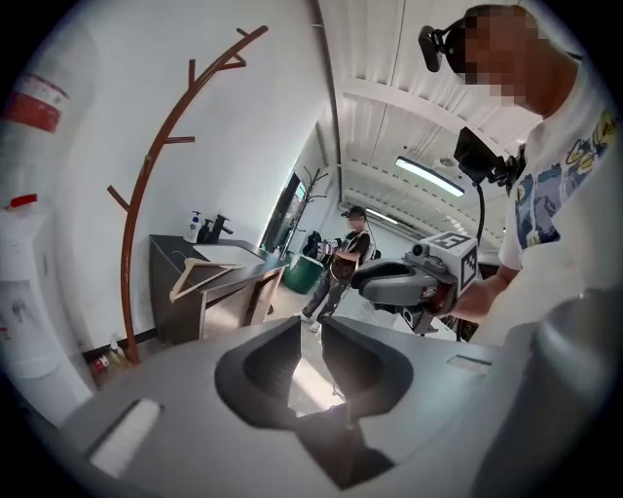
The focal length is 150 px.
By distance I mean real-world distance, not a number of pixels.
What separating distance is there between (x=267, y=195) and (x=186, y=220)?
75.3cm

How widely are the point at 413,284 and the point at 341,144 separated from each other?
8.601 feet

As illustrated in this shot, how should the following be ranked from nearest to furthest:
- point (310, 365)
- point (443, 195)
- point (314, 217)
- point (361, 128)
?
point (310, 365) → point (361, 128) → point (443, 195) → point (314, 217)

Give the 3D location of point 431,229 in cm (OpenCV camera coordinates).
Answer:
(333.6, -53.4, 333.9)

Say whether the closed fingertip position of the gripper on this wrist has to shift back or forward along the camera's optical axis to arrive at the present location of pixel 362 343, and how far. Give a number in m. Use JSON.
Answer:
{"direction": "back", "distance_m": 0.043}

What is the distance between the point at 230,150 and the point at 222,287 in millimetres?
786

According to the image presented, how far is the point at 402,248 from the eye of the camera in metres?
3.841

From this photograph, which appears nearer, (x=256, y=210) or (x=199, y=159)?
(x=199, y=159)

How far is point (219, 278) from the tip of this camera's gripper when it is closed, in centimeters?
54.5

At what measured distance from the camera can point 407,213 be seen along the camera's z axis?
11.533ft

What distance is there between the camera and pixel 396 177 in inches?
95.11

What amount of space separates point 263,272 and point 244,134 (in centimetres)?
87.0

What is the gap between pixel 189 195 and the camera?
633 millimetres

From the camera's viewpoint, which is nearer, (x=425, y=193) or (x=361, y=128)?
(x=361, y=128)

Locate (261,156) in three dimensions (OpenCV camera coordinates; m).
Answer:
(-0.365, -0.700, 0.977)

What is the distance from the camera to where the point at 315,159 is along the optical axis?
2.207m

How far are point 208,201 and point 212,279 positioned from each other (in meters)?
0.552

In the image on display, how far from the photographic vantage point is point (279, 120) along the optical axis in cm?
91.9

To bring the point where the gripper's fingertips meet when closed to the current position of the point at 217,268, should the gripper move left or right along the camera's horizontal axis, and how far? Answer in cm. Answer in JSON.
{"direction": "left", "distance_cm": 40.3}

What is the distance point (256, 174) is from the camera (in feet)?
3.387

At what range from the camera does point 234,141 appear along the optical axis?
0.712m

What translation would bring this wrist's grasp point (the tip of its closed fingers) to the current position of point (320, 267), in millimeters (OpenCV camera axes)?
(173, 269, 2295)

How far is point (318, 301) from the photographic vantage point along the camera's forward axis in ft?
5.554

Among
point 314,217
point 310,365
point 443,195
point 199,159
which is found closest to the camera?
point 199,159

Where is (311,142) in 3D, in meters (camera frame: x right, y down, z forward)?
(0.032, -1.528, 1.848)

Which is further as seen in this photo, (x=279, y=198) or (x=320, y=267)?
(x=320, y=267)

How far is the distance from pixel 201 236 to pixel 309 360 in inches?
57.05
